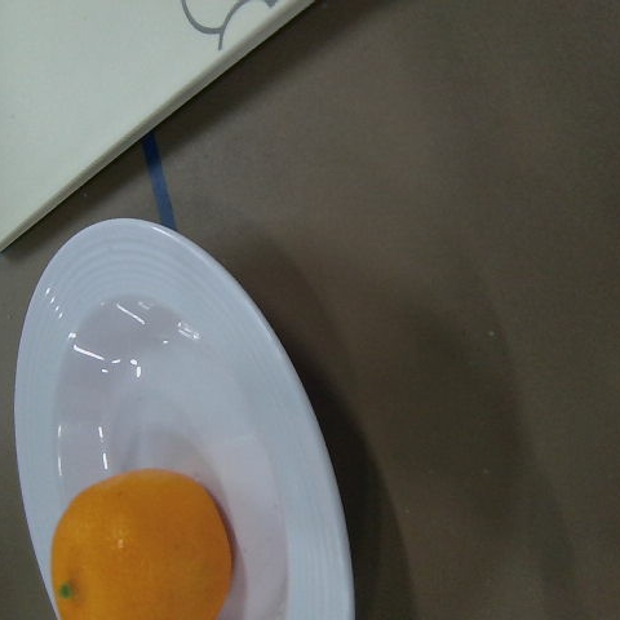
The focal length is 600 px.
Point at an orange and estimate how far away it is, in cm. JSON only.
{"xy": [141, 552], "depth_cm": 21.4}
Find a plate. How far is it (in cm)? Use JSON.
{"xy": [153, 364], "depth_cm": 26.6}
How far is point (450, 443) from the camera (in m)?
0.178
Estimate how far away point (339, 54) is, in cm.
19.3
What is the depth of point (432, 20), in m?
0.170
